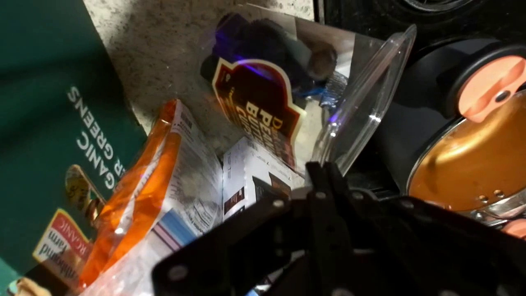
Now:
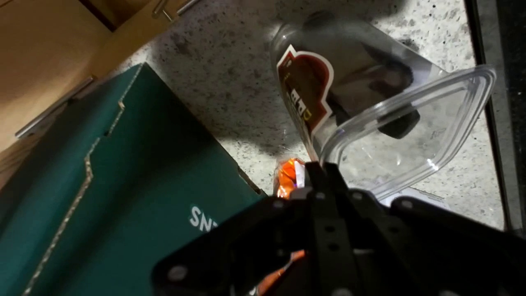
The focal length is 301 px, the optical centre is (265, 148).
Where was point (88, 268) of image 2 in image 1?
out of view
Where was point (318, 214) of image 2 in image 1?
on the gripper
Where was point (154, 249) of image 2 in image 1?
[29, 85]
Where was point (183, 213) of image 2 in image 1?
[63, 82]
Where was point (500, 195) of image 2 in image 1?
hidden
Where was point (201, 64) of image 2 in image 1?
out of view
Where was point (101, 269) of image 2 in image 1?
out of view
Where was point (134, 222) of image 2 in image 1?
[18, 53]
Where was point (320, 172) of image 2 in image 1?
on the gripper
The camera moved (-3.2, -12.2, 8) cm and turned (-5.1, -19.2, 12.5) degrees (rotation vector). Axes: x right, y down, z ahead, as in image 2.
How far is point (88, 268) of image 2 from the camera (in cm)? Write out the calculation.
Same point in image 1: out of view, so can't triangulate
Depth by eye ≈ 18.0 cm
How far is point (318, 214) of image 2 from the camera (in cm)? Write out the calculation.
Same point in image 1: it moves with the camera, so can't triangulate
Depth by eye ≈ 10.8 cm
